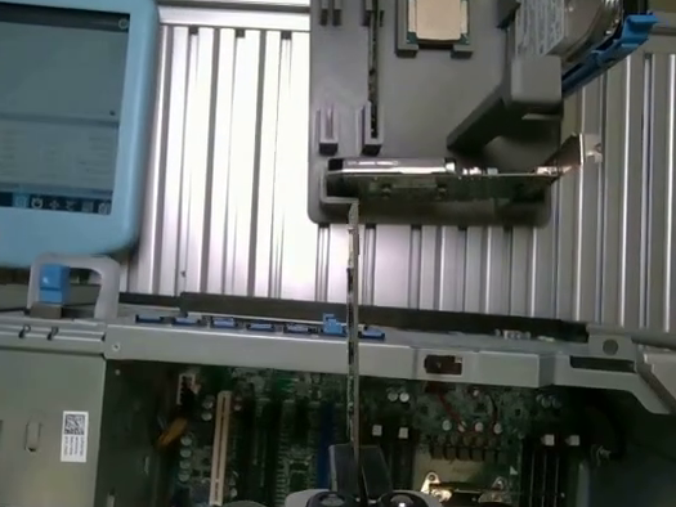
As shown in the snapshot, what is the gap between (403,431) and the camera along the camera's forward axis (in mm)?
388

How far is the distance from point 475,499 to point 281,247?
10.22 inches

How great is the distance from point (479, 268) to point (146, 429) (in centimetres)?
29.2

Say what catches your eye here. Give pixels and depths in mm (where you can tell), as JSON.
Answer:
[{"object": "grey fixture", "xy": [433, 99], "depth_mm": 439}, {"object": "blue teach pendant", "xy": [19, 99], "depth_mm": 390}, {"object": "ram", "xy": [350, 328]}, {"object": "processor chip", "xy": [438, 14], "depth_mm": 430}]

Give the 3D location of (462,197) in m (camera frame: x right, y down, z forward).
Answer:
(0.096, -0.043, 0.399)

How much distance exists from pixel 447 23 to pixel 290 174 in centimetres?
18.0

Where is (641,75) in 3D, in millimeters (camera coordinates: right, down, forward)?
(270, -158, 464)

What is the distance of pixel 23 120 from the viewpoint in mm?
389

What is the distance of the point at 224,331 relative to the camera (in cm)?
25.8

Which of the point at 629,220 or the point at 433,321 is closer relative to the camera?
the point at 433,321

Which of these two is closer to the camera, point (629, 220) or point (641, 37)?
point (641, 37)

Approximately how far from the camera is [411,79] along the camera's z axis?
1.440ft

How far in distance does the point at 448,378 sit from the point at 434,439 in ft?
0.561

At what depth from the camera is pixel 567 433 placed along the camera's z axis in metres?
0.412

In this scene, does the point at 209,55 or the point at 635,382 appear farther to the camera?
the point at 209,55

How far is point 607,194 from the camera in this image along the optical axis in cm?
45.3

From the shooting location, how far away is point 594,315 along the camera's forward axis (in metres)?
0.441

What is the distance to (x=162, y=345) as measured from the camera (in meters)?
0.250
